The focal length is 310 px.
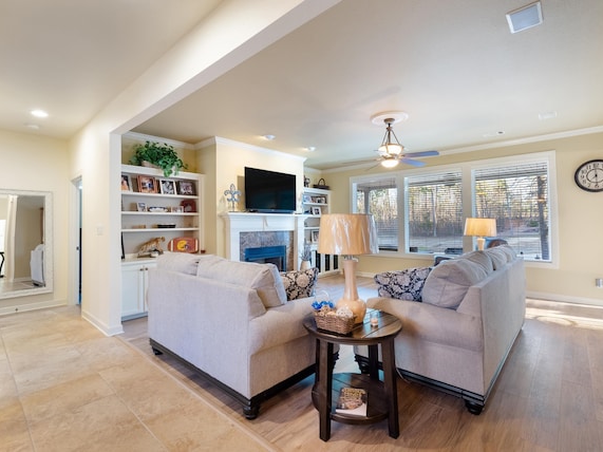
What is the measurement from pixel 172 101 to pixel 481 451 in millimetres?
3226

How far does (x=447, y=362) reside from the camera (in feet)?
6.84

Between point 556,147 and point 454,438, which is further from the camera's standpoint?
point 556,147

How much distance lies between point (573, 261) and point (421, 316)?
426 cm

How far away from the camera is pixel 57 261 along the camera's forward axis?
15.9ft

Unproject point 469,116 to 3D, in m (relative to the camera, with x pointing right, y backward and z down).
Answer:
(2.19, -4.09, -1.43)

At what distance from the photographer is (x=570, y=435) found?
5.87ft

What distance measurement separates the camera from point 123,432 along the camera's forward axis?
6.14 ft

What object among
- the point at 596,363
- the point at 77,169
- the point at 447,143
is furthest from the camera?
the point at 447,143

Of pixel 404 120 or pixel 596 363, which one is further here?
pixel 404 120

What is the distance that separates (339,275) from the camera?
726 centimetres

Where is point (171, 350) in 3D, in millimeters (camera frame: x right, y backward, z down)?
(-1130, -2726, 1080)

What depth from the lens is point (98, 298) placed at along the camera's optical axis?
149 inches

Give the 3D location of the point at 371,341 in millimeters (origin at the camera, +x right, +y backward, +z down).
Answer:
(373, -1677, 620)

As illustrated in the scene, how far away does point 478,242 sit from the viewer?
15.4 ft

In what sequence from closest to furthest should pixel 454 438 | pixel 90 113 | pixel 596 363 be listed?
pixel 454 438 → pixel 596 363 → pixel 90 113

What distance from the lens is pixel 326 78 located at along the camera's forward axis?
9.81ft

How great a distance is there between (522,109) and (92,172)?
540cm

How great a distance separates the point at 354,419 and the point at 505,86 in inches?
133

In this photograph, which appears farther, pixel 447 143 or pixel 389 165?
pixel 447 143

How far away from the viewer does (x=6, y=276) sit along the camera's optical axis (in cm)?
446

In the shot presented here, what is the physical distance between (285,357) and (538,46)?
3072 millimetres

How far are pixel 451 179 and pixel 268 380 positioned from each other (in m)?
5.38
